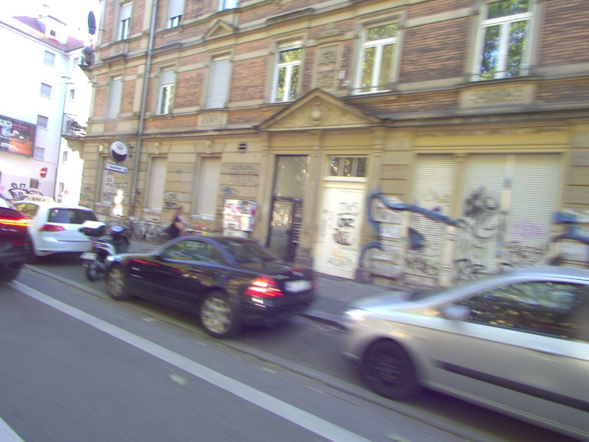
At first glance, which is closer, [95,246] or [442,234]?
[95,246]

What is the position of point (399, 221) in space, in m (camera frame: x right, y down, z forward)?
(2.86, 0.02, 10.08)

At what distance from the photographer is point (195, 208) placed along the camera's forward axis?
14460 millimetres

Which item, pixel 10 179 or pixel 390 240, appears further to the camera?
pixel 10 179

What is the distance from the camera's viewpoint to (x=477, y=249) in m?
9.35

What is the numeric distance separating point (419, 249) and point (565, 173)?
3551mm

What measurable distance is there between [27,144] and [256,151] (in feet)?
91.3

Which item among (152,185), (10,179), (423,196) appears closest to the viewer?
(423,196)

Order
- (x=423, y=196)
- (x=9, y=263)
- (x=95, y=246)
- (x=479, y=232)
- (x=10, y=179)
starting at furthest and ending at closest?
(x=10, y=179)
(x=423, y=196)
(x=479, y=232)
(x=95, y=246)
(x=9, y=263)

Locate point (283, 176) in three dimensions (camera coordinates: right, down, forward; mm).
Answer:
(-430, -1553, 13203)

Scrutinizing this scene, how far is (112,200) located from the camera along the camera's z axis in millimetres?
17392

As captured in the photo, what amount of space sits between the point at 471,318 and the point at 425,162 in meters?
7.30

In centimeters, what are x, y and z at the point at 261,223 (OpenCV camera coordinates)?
(-117, 8, 1252)

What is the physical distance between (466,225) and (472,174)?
125 cm

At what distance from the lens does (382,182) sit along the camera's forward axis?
1041 centimetres

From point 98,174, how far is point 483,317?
18.8 m

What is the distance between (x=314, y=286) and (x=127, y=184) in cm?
1373

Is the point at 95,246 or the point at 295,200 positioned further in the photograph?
the point at 295,200

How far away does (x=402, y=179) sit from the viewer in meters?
10.2

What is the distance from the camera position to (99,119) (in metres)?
18.1

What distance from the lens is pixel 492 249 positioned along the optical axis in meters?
9.18

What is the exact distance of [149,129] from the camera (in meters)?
16.1

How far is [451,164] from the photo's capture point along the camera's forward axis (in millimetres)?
9815
